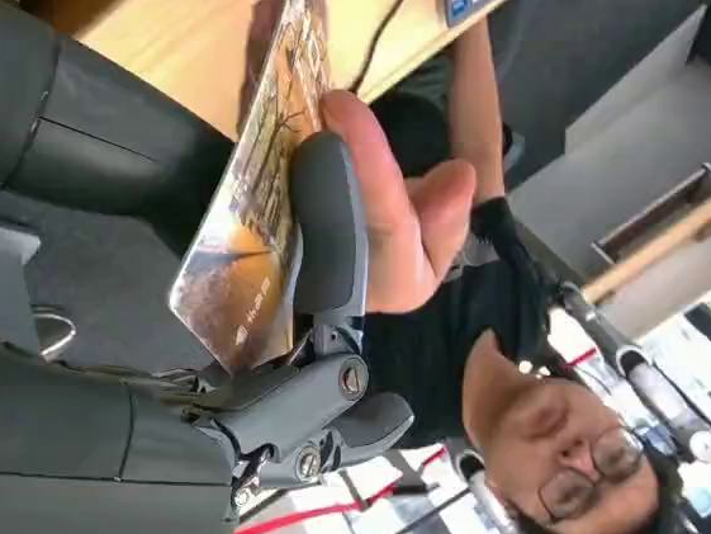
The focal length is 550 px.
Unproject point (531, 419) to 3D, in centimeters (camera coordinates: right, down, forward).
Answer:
(21.2, 18.6, 69.5)

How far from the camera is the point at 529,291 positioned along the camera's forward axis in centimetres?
90.3

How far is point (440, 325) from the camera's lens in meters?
0.841

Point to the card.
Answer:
(255, 202)

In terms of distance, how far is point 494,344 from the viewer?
84.7 cm

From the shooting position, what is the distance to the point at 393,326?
822 millimetres

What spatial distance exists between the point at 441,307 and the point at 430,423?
17.1 cm

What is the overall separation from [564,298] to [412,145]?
48.65 inches

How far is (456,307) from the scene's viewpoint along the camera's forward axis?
856mm

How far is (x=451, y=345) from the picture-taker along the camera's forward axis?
2.737ft

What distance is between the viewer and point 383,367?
80.9cm

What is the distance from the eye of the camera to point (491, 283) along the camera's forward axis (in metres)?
0.889

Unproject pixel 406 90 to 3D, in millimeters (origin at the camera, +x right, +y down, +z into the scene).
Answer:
(79, -284, 897)

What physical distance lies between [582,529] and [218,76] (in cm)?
63.2
